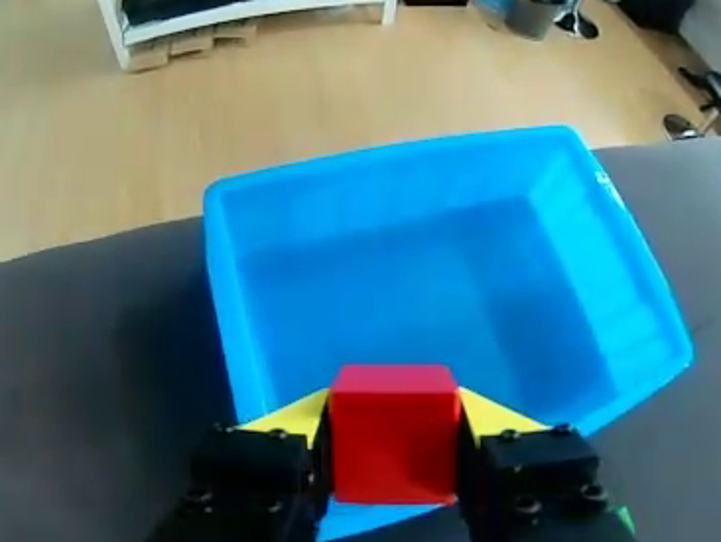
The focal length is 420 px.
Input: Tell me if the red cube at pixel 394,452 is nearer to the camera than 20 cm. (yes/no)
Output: Yes.
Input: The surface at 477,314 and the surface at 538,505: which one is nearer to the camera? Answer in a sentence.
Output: Of the surface at 477,314 and the surface at 538,505, the lower depth value goes to the surface at 538,505.
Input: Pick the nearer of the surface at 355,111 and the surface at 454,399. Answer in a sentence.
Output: Of the surface at 355,111 and the surface at 454,399, the one in front from the camera's view is the surface at 454,399.
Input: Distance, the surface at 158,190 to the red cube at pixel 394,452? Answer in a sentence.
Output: The distance of the surface at 158,190 from the red cube at pixel 394,452 is about 119.7 cm.
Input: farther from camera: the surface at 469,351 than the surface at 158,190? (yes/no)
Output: No.
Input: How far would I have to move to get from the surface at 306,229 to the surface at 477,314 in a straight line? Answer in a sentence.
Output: The distance of the surface at 306,229 from the surface at 477,314 is about 11.5 cm.
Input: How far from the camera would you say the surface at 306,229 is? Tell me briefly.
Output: The surface at 306,229 is at a depth of 23.6 cm.
